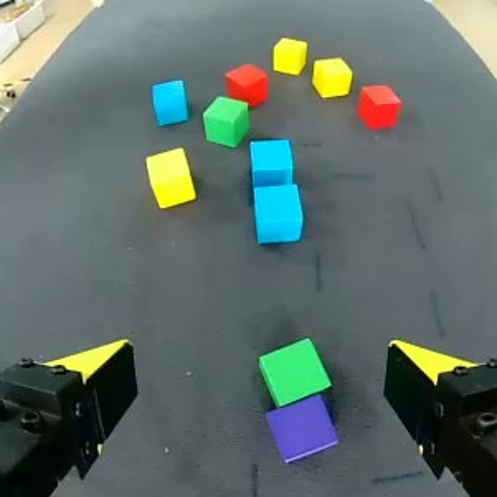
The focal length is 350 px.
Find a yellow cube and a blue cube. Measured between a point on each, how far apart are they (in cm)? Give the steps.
Yellow cube: pixel (169, 169), depth ≈ 24.9 cm
Blue cube: pixel (279, 207), depth ≈ 23.3 cm
Gap across the image ≈ 8.7 cm
Depth gap = 24.9 - 23.3 = 1.6 cm
Total distance = √(gap across the image² + depth gap²) = √(8.7² + 1.6²) = 8.8 cm
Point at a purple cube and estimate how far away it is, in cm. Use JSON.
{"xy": [301, 426], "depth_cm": 15.6}
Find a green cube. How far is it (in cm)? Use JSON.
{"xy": [293, 372], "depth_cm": 17.4}
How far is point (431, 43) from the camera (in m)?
0.448
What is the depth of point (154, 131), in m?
0.317
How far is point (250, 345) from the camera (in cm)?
21.1
